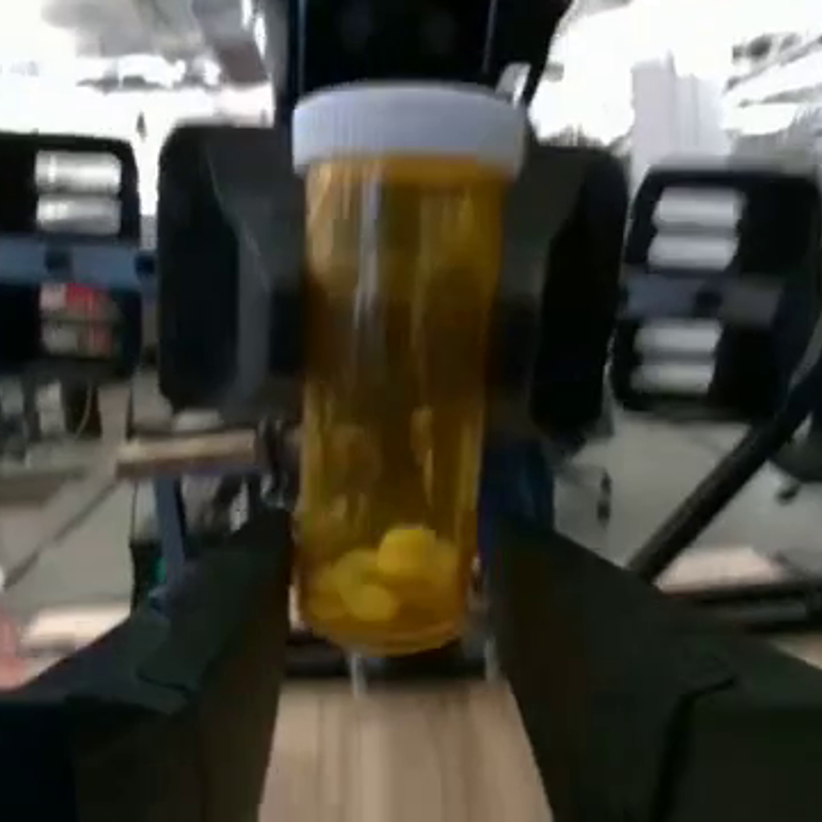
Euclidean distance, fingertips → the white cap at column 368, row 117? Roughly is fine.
About 0.06 m.
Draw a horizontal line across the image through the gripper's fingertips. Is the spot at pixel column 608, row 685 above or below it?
Below.
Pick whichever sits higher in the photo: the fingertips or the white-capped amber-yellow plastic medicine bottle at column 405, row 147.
The white-capped amber-yellow plastic medicine bottle at column 405, row 147.
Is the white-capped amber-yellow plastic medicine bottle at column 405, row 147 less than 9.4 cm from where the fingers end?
Yep.
